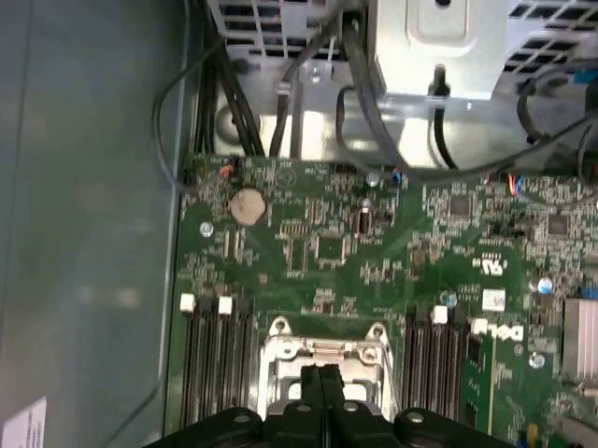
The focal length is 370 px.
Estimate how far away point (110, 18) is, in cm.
12.9
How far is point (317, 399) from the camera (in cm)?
11.8
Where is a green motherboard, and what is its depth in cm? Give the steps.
Position in the image: (322, 246)
Edge pixels: (174, 293), (565, 307)
Span in pixels = sqrt((565 - 174)^2 + (307 - 293)^2) = 391 px
Physical span: about 22.6 cm
Distance from the camera = focal length * physical span / span in pixels = 370 * 22.6 / 391 = 21.4 cm
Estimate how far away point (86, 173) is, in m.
0.12
